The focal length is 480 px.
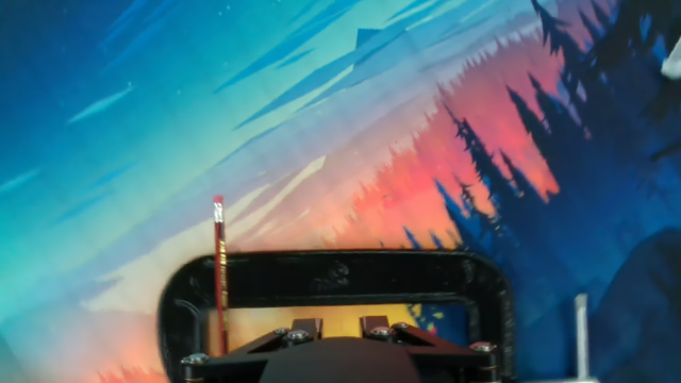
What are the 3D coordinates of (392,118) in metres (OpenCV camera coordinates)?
(0.040, -0.068, 0.406)

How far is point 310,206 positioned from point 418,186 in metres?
0.10

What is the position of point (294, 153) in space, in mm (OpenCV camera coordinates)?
(-43, -38, 409)

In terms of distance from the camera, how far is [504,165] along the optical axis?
0.41m

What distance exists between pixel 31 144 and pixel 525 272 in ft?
1.43

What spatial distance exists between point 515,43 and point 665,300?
0.851ft

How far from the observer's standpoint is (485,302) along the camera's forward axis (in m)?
0.40

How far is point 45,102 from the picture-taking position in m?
0.41

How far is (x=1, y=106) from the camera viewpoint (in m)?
0.41

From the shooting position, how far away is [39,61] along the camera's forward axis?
403mm

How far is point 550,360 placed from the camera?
0.42 metres

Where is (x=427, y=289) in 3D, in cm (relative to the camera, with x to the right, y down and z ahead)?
(6.9, 7.7, 40.3)

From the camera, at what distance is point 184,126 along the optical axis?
408mm

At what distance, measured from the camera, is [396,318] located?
1.367ft

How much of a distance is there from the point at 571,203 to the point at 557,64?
0.388 feet

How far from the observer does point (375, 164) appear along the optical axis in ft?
1.34

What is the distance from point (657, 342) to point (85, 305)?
500 mm

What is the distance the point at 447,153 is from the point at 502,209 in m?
0.07
